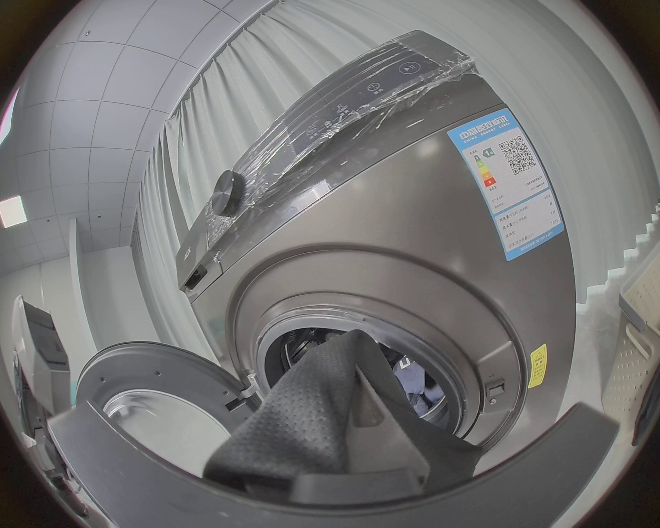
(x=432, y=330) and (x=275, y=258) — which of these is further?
(x=275, y=258)

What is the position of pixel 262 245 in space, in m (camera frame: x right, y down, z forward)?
(-0.079, -0.021, 0.197)

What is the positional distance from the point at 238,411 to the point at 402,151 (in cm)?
45.1

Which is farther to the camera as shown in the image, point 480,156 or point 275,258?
point 275,258

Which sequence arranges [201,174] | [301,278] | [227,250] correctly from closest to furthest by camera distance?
1. [301,278]
2. [227,250]
3. [201,174]

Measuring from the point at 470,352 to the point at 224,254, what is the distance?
12.47 inches

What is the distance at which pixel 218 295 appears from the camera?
26.7 centimetres

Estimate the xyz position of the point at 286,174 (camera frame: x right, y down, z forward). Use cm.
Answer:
(-4.2, -8.5, 15.8)

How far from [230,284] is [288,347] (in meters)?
0.19

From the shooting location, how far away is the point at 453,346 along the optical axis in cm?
14.0

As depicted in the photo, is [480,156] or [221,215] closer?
[480,156]

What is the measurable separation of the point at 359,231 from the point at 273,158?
0.12 m

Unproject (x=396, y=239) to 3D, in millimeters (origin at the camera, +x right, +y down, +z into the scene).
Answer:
(53, -19, 139)

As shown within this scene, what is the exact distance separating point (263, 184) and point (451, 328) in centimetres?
23.2

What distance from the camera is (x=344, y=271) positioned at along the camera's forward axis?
0.561 feet

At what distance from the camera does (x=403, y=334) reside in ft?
0.51

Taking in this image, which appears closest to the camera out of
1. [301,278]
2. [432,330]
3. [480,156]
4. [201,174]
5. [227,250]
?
[480,156]

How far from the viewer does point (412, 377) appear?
324mm

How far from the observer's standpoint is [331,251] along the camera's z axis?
170mm

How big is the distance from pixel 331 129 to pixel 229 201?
13.7 cm

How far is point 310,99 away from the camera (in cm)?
14.4

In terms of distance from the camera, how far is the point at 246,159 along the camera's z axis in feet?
0.63

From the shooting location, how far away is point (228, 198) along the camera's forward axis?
0.603 feet
